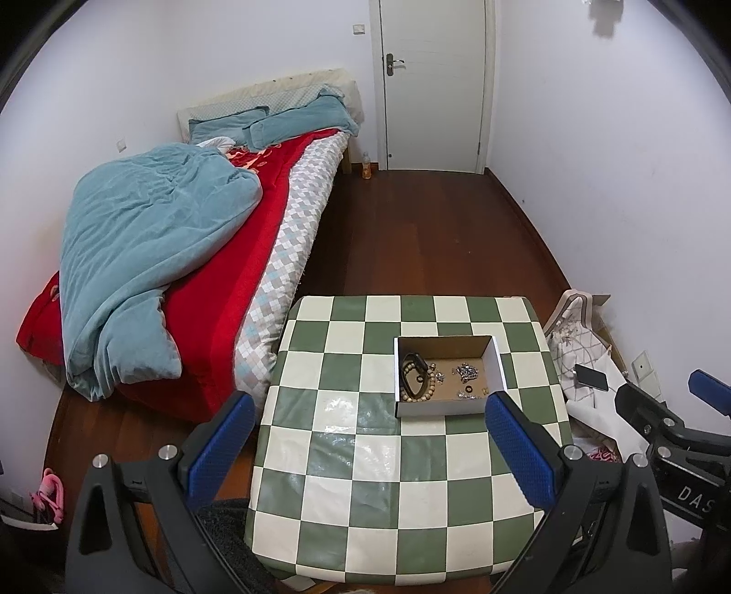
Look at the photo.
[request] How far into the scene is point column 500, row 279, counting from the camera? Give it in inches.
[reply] Looking through the camera, point column 500, row 279 is about 50.4 inches away.
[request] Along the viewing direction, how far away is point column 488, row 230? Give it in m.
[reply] Point column 488, row 230 has a depth from the camera of 1.552 metres.
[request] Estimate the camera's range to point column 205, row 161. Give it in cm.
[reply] From the viewpoint of this photo, point column 205, row 161 is 81.1 centimetres away.
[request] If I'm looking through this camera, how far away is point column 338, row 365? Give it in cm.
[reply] From the lens, point column 338, row 365 is about 52.4 centimetres away.
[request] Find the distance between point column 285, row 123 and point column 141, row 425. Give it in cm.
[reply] The vector from point column 285, row 123 to point column 141, row 425 has a length of 194.0 centimetres.
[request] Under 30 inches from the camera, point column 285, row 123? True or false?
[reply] False
